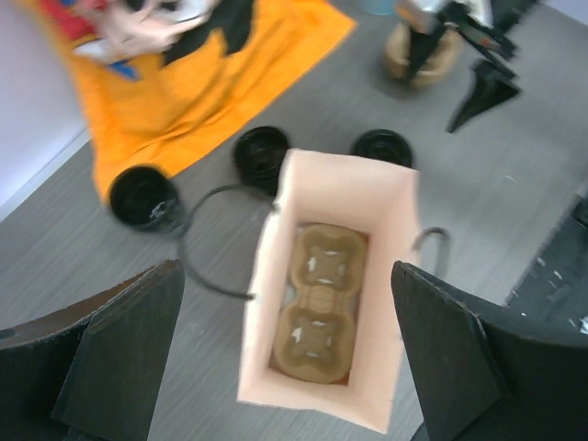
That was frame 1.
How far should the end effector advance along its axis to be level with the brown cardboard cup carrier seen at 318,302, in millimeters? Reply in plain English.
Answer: Only counting the approach direction, the brown cardboard cup carrier seen at 318,302 is forward of the fingertip plane by 160 mm.
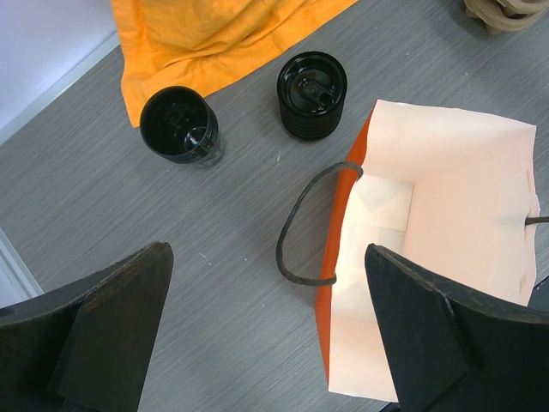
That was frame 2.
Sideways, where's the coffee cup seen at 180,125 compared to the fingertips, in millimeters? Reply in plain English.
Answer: Measured sideways from the fingers, the position of the coffee cup seen at 180,125 is 129 mm left.
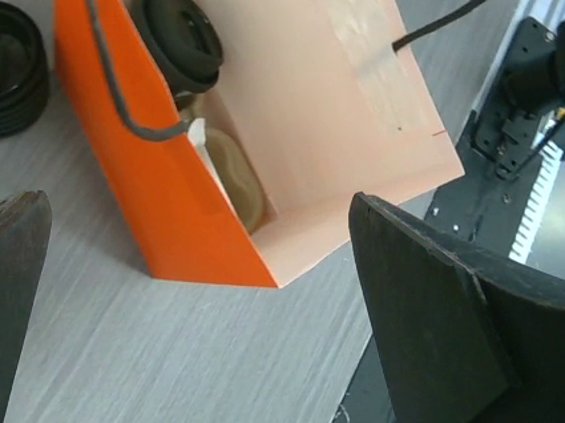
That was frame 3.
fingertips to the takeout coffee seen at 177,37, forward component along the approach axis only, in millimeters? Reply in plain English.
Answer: In the pointing direction, the distance still to close between the jaws and the takeout coffee seen at 177,37 is 206 mm.
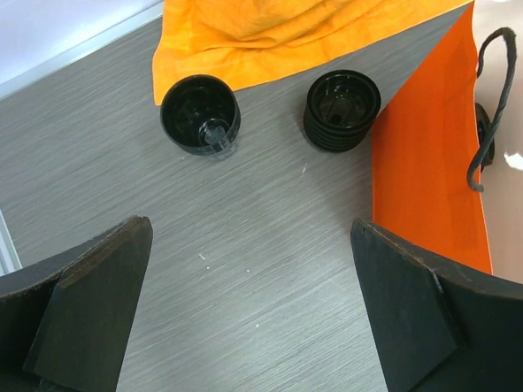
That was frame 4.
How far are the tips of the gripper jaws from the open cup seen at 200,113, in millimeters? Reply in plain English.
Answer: The gap between the jaw tips and the open cup seen at 200,113 is about 339 mm.
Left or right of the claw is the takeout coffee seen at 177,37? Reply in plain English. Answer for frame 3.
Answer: Measured against the claw, the takeout coffee seen at 177,37 lies left.
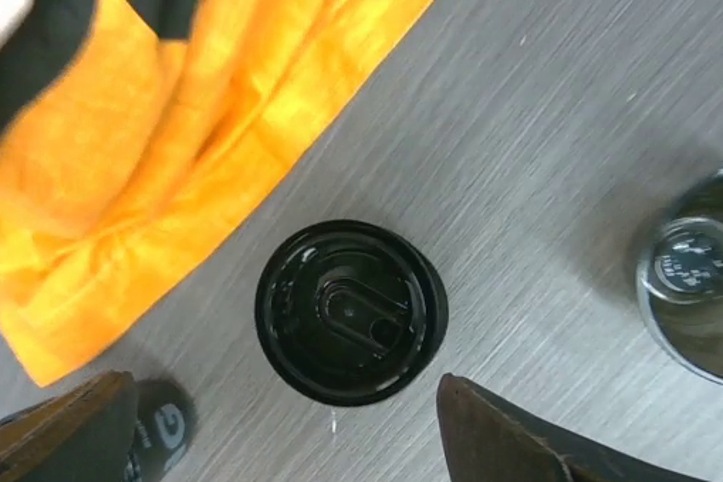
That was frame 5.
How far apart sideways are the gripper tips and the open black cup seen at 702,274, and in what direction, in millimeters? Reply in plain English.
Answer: The off-center distance of the open black cup seen at 702,274 from the gripper centerline is 213 mm right.
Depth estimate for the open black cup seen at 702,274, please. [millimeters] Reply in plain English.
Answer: The camera sees the open black cup seen at 702,274 at a depth of 284 mm.
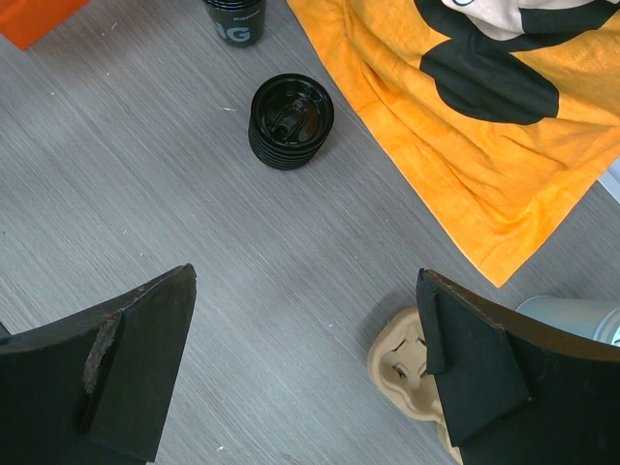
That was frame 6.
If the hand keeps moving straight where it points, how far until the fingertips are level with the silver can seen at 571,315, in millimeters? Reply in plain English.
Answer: Ignoring sideways offset, the silver can seen at 571,315 is ahead of the fingertips along the tool axis by 110 mm.
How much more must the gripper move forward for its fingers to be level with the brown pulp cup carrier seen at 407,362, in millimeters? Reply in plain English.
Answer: Projected onto the approach axis, the distance from the fingertips to the brown pulp cup carrier seen at 407,362 comes to 89 mm.
